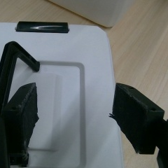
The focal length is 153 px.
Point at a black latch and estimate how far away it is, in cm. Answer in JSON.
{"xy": [41, 27], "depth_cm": 19.5}
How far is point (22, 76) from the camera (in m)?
0.17
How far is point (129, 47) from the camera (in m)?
0.22
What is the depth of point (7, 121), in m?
0.07
